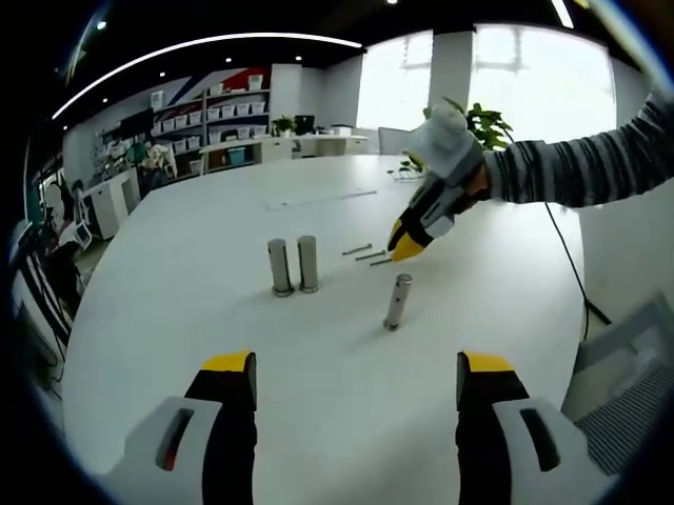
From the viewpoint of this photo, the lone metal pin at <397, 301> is 0.193 m away.
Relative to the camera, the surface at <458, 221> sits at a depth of 0.470 m.
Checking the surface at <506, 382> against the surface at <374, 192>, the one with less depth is the surface at <506, 382>.
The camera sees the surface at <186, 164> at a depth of 3.508 m.
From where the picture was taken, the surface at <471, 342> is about 0.200 m away.
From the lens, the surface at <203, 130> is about 3.353 m away.
